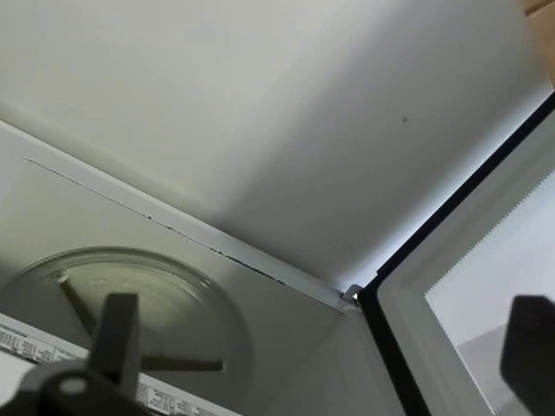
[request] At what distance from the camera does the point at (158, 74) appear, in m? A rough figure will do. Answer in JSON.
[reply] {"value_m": 0.61}
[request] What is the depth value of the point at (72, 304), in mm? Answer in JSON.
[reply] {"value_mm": 658}
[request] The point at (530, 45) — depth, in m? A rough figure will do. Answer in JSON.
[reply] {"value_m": 0.64}
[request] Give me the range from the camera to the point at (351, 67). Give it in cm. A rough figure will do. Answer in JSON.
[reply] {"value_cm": 63}
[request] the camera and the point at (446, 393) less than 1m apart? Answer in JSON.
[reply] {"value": true}
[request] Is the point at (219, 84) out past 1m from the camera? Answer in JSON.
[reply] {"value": false}
